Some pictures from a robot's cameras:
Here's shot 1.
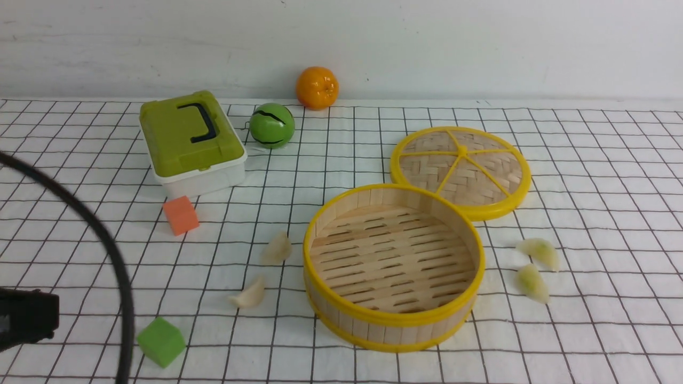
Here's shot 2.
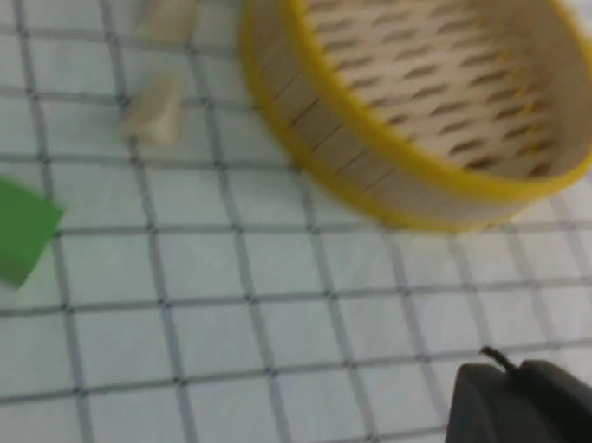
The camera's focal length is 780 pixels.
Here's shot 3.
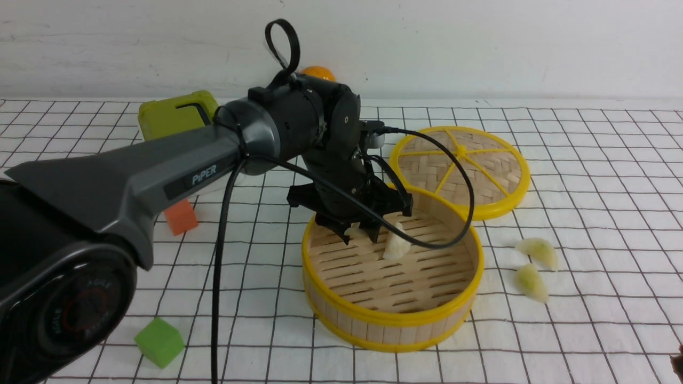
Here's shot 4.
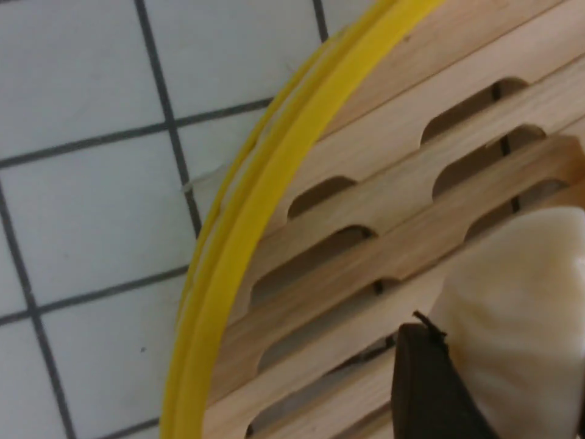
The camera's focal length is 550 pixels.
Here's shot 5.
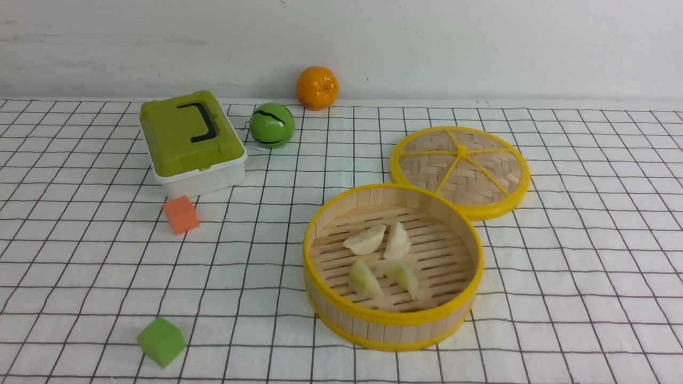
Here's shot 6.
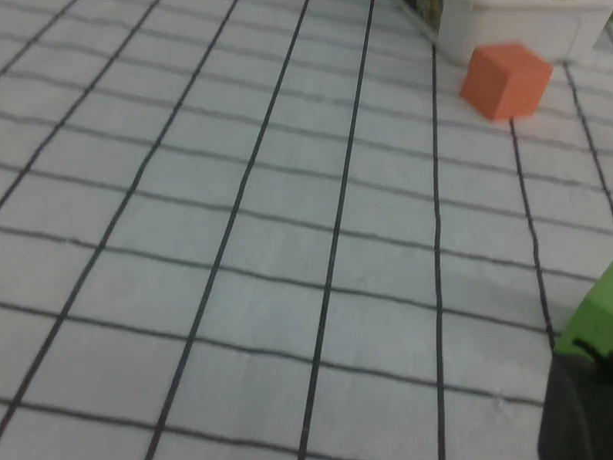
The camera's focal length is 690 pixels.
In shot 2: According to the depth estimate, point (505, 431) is 99 mm from the camera.
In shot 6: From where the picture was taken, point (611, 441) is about 89 mm away.
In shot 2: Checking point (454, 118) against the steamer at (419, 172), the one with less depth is the steamer at (419, 172).
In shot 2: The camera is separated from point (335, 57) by 476 mm.
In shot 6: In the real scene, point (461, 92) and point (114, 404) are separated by 297 mm, point to point.
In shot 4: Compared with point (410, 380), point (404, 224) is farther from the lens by 56 mm.
